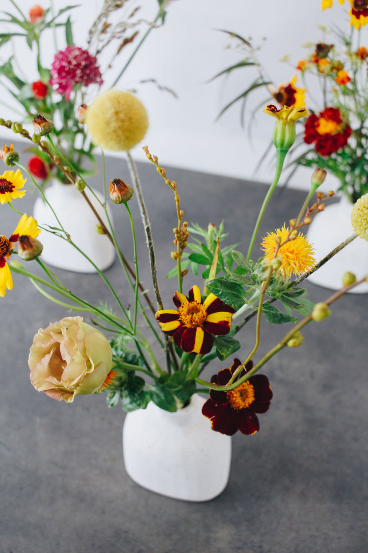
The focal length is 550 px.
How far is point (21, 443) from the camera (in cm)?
46.7
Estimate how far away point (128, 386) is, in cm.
30.6
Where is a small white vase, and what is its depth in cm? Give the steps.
Pixel: (176, 452)
Opposite edges: (123, 425), (227, 478)
Span in pixels = √((227 - 123)² + (478 - 425)²) = 117 px
True span ≈ 8.3 cm
Distance = focal length · true span / span in pixels = 550 · 8.3 / 117 = 39.0 cm
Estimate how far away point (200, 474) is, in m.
0.396
